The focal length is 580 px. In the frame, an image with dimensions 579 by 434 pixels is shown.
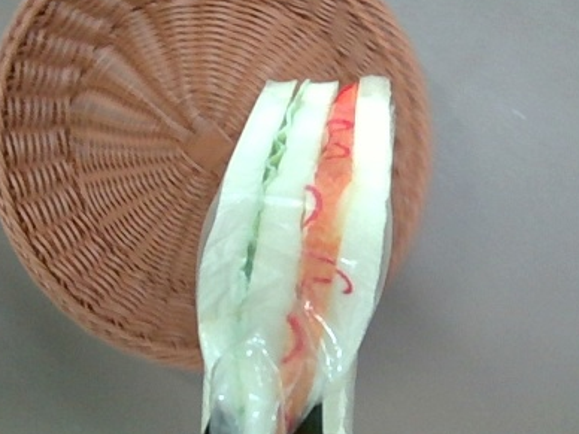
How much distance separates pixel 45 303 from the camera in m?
0.462

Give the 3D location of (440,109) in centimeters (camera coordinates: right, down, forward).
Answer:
(10.5, -7.4, 39.7)

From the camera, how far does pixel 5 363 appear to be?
0.475m

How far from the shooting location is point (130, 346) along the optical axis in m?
0.396

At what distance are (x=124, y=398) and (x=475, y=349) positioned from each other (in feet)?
0.906

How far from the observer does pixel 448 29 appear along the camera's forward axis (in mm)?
389

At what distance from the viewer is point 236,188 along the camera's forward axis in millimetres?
164

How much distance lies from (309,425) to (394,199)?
0.245 m

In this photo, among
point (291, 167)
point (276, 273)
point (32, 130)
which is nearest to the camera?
point (276, 273)

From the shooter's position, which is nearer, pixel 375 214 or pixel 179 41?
pixel 375 214

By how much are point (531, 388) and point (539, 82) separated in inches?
8.70

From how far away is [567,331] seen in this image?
408 millimetres

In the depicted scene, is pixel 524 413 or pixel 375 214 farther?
pixel 524 413

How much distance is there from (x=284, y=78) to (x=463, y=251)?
0.175 metres

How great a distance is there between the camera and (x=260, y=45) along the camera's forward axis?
39.4cm

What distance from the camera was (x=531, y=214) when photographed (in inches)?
15.71

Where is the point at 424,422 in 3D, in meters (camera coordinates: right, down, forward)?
(0.103, 0.157, 0.433)

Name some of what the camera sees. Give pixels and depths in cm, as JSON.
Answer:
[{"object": "sandwich", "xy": [294, 249], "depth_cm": 15.0}, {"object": "basket", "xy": [105, 173], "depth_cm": 42.4}]
